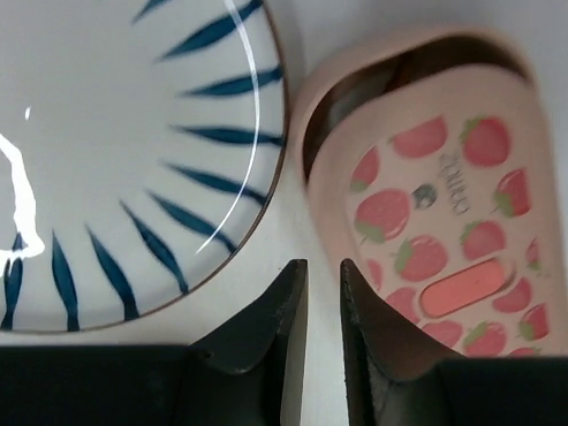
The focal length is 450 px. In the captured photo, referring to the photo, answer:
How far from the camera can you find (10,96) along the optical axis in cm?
18.3

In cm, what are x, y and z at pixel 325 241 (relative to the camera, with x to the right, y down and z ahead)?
(1.7, 1.1, 17.9)

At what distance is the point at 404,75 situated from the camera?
0.186m

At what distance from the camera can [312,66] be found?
197 millimetres

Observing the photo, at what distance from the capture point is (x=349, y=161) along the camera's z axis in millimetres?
166

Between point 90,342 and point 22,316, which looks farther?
point 90,342

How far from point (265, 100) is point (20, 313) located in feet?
0.494

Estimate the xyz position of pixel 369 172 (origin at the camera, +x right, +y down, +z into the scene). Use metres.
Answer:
(0.032, -0.015, 0.169)

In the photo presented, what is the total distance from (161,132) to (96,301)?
8.9 centimetres

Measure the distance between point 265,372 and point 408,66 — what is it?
15.6 cm

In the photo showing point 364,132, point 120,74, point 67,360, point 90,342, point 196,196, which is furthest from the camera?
point 90,342

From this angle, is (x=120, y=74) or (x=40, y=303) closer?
(x=120, y=74)

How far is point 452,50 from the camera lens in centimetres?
16.4

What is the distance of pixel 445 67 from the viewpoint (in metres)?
0.163

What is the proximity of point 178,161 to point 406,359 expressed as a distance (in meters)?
0.153

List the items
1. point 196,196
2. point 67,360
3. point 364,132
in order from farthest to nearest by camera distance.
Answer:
point 196,196 > point 364,132 > point 67,360

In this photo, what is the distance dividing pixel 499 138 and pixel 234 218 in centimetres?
12.0

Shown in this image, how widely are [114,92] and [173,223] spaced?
0.062 meters

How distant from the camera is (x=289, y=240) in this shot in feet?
0.762

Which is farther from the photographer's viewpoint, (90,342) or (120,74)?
(90,342)

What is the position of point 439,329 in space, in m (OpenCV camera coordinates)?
(0.072, 0.054, 0.204)

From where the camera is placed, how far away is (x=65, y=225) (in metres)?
0.208

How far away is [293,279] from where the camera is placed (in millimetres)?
124
